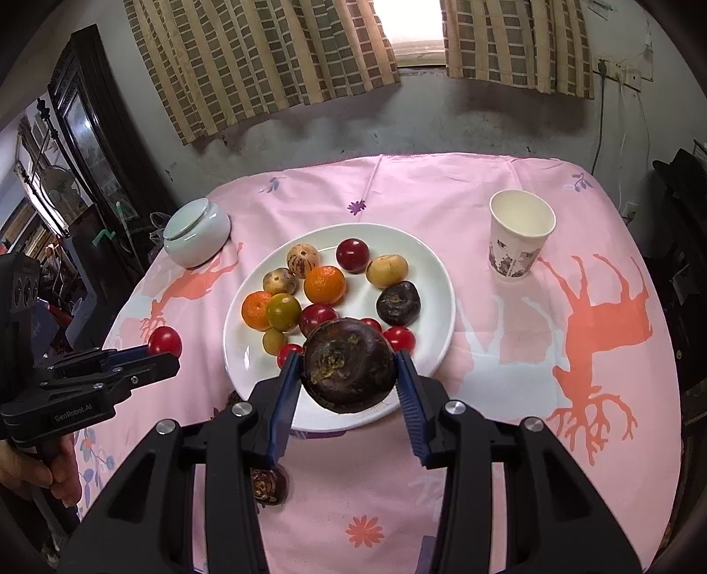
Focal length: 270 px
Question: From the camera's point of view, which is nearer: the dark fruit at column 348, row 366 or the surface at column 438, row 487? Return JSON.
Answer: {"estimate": "dark fruit at column 348, row 366"}

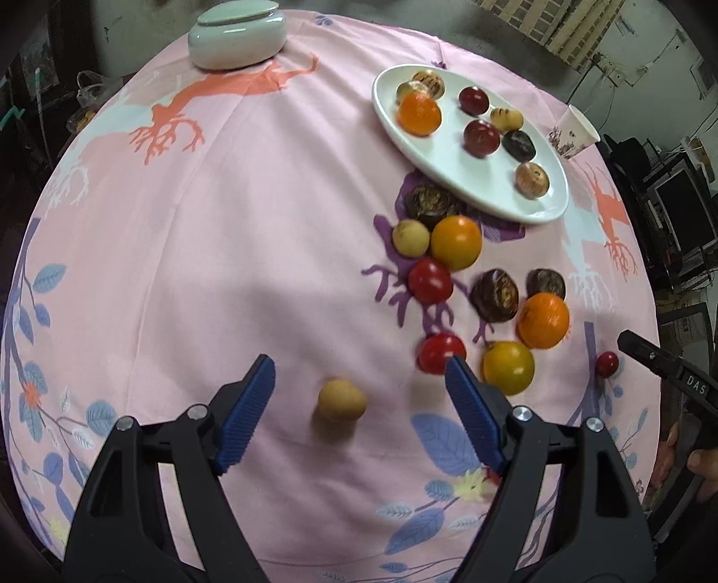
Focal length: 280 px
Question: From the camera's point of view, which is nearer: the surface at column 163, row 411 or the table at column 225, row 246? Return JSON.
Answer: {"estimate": "surface at column 163, row 411"}

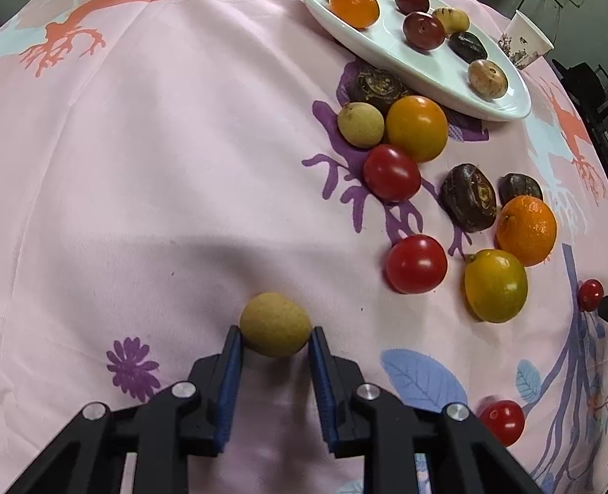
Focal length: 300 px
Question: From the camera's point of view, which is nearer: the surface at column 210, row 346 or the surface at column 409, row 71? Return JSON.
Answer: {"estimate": "surface at column 210, row 346"}

